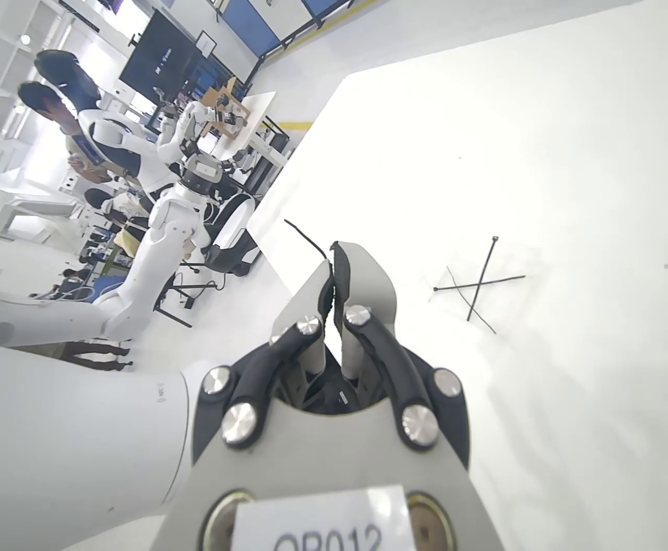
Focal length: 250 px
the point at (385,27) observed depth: 6.6 ft
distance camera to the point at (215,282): 8.4 ft
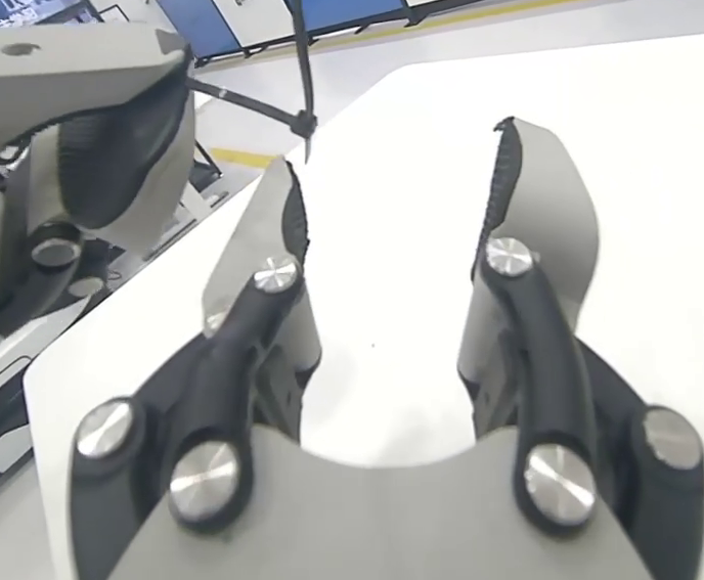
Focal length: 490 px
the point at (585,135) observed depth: 1.1 ft
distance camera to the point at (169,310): 1.5 ft
